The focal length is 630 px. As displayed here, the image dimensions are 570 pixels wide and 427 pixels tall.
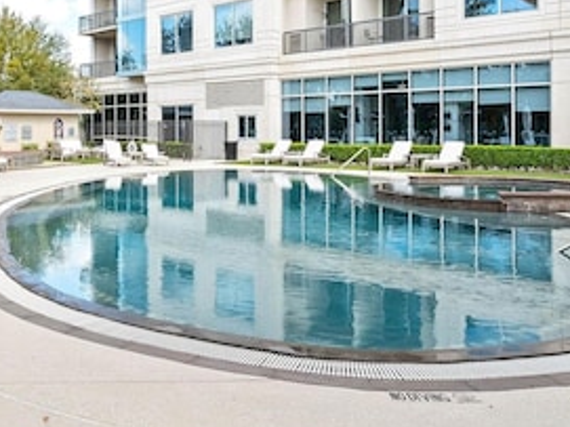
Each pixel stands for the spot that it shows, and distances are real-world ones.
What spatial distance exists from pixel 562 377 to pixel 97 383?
2.88 m

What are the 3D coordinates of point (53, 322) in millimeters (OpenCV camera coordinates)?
(-1895, 883, 5057)

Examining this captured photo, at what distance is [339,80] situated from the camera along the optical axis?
24.9m

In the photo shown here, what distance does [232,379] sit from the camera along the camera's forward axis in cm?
410

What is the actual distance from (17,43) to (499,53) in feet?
118

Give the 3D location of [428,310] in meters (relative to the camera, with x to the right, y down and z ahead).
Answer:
(1.29, 0.86, 6.42)

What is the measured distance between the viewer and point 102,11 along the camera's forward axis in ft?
112

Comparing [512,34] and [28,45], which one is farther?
[28,45]

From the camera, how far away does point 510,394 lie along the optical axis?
162 inches

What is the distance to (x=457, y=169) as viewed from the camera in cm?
2110

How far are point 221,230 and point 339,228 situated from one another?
196cm

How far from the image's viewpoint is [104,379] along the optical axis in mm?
3945

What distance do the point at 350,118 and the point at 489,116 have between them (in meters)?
5.11

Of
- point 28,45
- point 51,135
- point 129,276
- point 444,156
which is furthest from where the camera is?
point 28,45

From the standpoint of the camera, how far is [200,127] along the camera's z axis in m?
27.7

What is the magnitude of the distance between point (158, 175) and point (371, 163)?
23.1 ft

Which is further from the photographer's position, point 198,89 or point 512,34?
point 198,89

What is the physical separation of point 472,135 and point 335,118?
527 centimetres

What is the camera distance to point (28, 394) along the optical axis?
3654 millimetres

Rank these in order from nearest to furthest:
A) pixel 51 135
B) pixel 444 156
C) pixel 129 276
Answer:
pixel 129 276 < pixel 444 156 < pixel 51 135

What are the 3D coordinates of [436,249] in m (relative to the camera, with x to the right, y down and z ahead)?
(2.03, 0.43, 9.38)

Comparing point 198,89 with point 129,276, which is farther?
point 198,89

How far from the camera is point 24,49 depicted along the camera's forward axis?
43.8 metres
